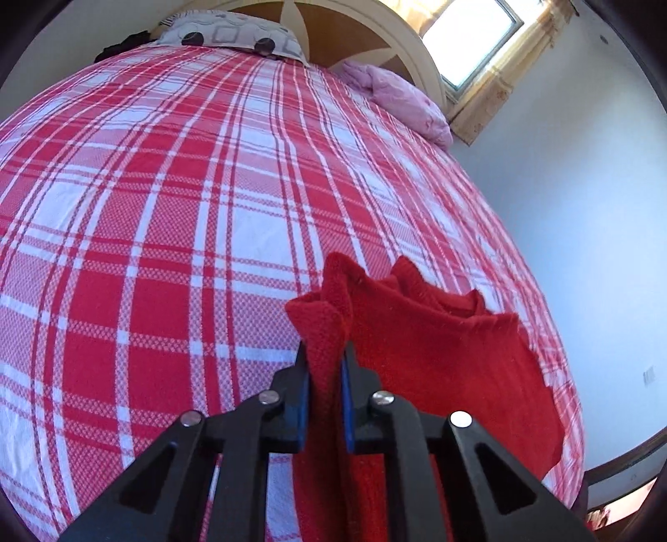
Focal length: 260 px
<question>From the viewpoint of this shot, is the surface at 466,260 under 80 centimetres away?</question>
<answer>Yep.</answer>
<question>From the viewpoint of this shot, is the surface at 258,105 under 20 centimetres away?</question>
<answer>Nope.</answer>
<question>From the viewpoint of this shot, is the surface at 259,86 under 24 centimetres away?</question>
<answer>Nope.</answer>
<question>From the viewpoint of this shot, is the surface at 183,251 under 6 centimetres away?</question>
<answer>Nope.</answer>
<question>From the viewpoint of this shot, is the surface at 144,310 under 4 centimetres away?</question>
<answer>Nope.</answer>
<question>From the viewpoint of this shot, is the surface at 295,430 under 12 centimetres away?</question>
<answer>Yep.</answer>
